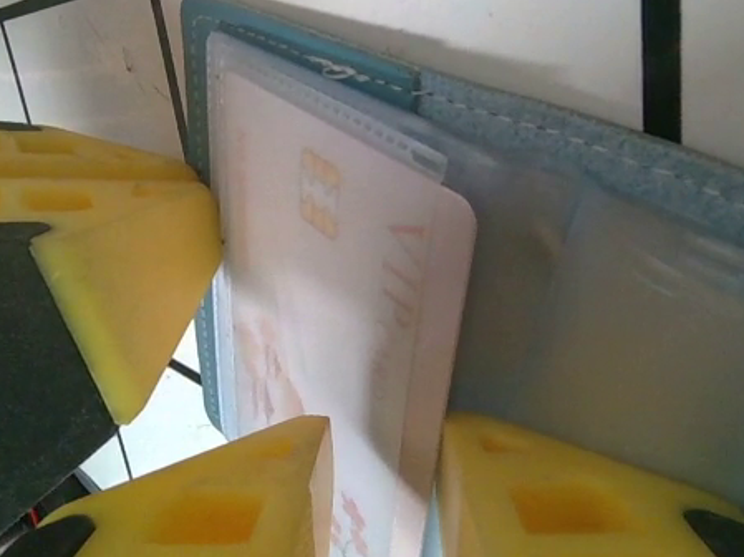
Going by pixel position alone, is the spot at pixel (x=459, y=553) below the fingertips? Yes.
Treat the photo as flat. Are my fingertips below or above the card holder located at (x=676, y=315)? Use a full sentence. The fingertips appear below the card holder located at (x=676, y=315) in the photo.
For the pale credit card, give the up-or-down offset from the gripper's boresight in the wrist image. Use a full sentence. Relative to where the jaws point in the wrist view, the pale credit card is 0.027 m up.
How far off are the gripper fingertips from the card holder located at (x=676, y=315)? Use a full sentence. The card holder sits 0.046 m from the gripper's fingertips.
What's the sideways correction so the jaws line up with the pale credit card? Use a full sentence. Measured left/right from the fingertips, the pale credit card sits 0.005 m left.
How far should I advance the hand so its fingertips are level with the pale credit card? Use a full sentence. Along where the gripper points, the separation between its tips and the pale credit card is 0.010 m.
